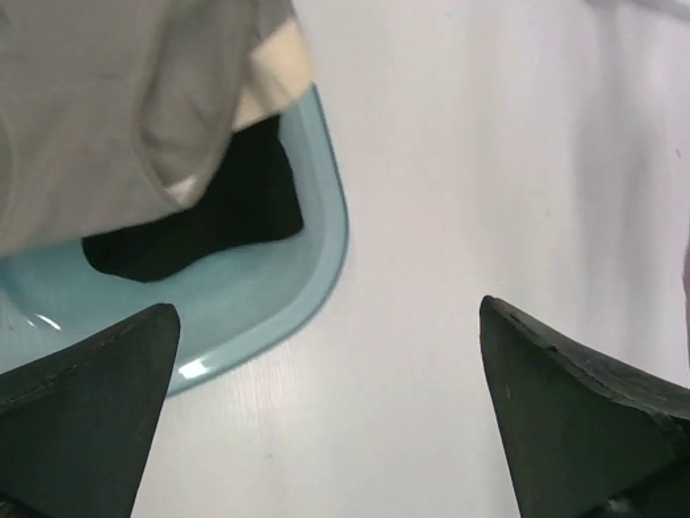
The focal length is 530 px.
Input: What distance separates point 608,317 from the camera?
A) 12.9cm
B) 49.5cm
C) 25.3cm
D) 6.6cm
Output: B)
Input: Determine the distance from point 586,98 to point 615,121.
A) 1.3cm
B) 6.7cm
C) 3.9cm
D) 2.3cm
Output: C)
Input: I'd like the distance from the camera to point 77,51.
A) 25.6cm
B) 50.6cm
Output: A)
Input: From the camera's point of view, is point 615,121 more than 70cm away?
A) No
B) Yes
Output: A)
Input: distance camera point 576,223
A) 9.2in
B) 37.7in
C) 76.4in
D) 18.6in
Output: D)
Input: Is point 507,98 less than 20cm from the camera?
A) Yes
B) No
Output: B)
